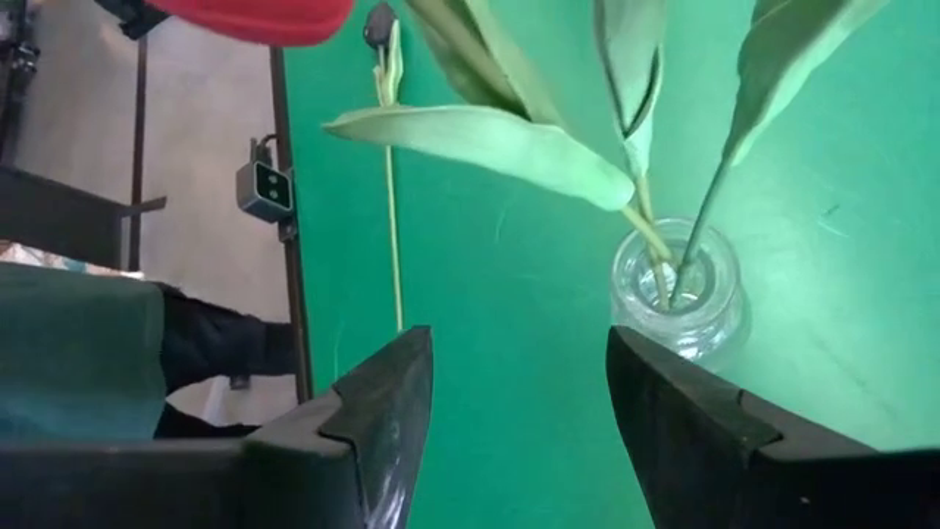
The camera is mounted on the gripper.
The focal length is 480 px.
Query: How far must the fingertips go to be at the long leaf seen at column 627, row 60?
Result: 77mm
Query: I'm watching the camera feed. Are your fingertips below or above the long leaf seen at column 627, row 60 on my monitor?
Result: below
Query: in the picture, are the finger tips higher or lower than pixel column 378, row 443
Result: higher
